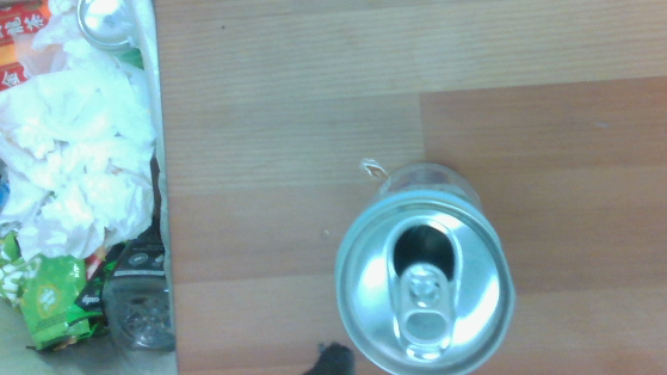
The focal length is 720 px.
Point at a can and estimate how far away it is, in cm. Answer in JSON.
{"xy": [422, 278], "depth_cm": 21.3}
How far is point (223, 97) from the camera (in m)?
0.370
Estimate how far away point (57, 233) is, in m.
0.534
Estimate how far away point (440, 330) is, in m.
0.212
